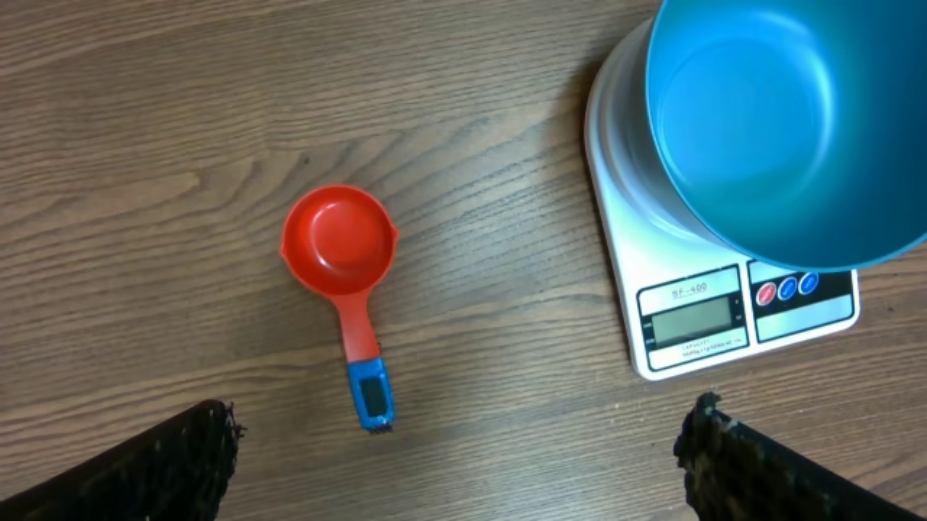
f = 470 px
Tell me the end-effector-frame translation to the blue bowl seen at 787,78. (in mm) right 185 millimeters, up 49 millimeters, forward 216 millimeters
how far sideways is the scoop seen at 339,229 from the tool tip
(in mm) left 77 millimeters
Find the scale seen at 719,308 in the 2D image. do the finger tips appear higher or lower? lower
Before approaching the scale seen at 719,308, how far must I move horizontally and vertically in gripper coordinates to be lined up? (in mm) right 159 millimeters, down 83 millimeters
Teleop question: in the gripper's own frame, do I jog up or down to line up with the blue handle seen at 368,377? down
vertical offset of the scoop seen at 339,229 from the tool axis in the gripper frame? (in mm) down 37 millimeters
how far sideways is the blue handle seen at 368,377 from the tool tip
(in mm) left 58 millimeters
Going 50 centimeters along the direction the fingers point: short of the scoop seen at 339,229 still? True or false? false
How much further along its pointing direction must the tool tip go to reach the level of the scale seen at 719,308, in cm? 18 centimeters
